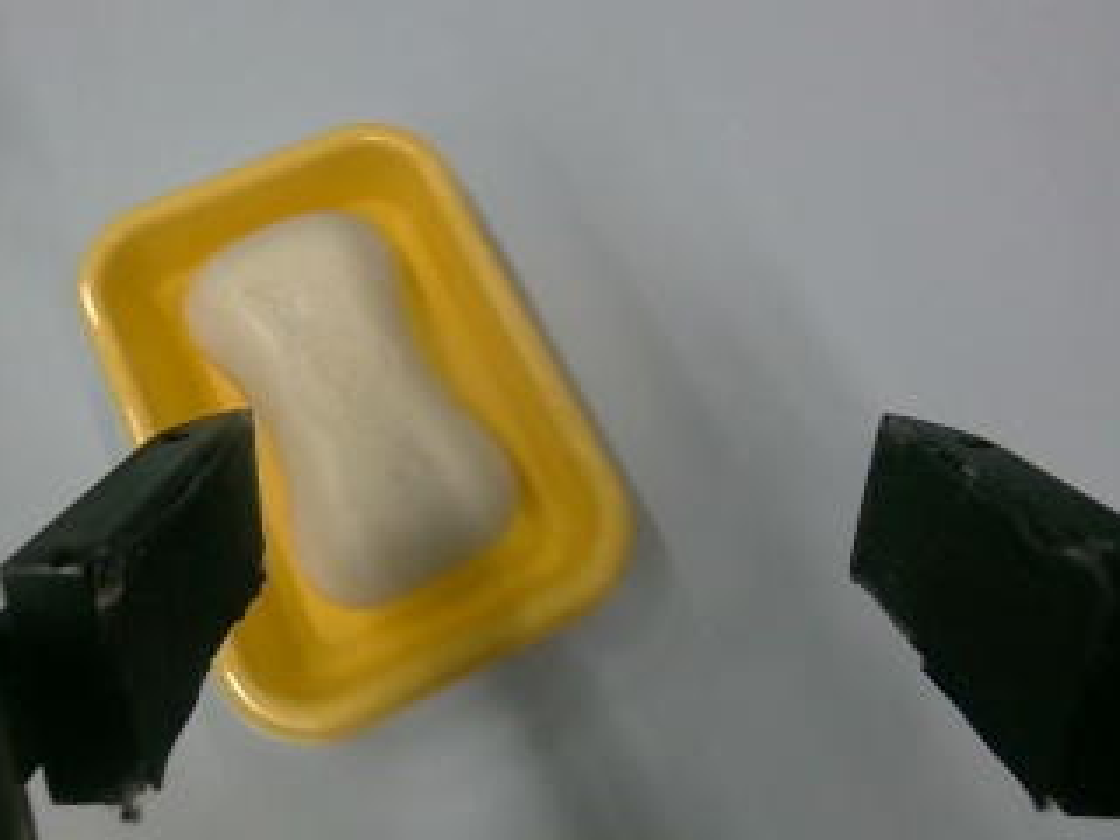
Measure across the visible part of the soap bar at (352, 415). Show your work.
Actual size ≈ 8.8 cm
Edges: (260, 229), (433, 577)
Apparent size = √((433 − 260)² + (577 − 229)²) = 389 px
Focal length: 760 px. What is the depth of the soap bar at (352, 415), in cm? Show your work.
Depth = focal length × actual size ÷ apparent size = 760 × 8.8 ÷ 389 = 17.2 cm
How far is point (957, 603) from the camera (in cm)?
7.8
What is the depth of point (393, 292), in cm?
17.8
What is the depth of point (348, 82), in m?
0.24
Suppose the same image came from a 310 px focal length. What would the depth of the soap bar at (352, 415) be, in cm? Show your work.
Depth = focal length × actual size ÷ apparent size = 310 × 8.8 ÷ 389 = 7.0 cm
